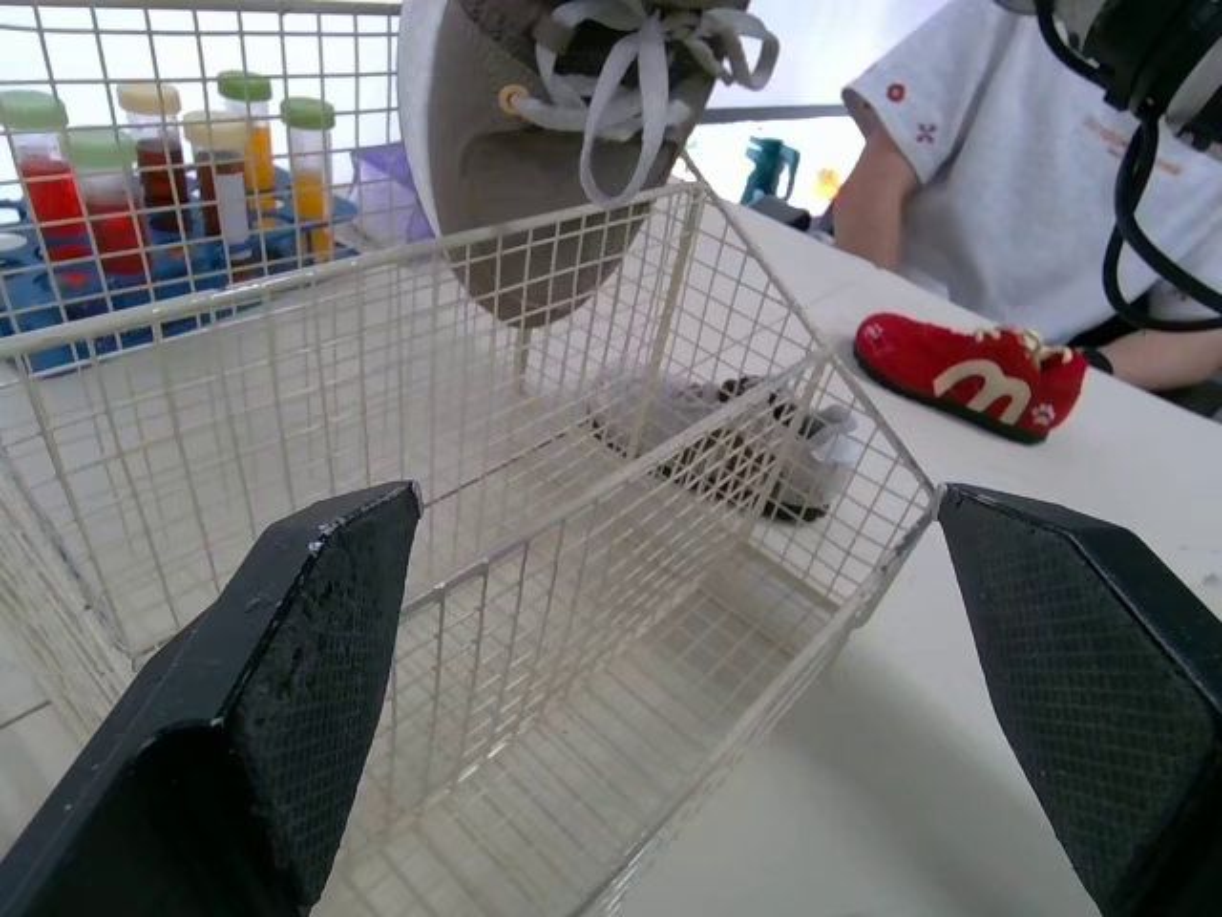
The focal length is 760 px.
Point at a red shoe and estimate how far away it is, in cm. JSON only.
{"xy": [1016, 386], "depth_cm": 53.3}
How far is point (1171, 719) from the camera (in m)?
0.060
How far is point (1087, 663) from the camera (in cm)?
7.1
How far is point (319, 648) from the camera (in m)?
0.069
